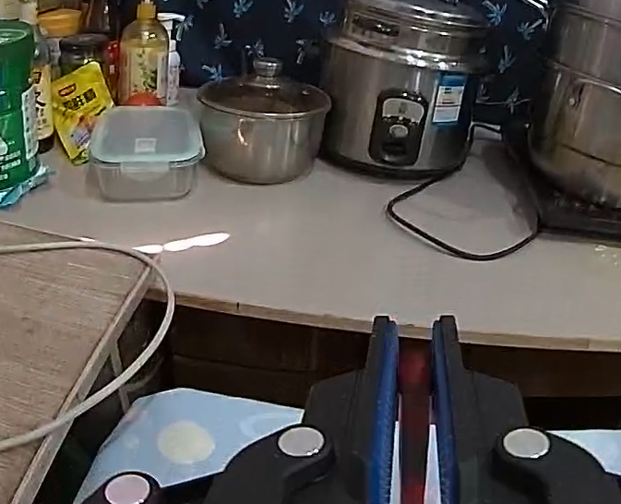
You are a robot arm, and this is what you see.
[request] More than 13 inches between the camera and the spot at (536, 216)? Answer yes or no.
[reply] yes
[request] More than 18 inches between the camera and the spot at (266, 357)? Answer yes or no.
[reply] yes
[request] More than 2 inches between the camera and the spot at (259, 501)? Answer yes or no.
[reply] yes
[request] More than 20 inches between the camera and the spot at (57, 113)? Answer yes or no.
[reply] yes
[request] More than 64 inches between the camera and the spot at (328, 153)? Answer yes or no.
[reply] no
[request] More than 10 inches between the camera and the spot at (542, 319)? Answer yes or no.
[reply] yes
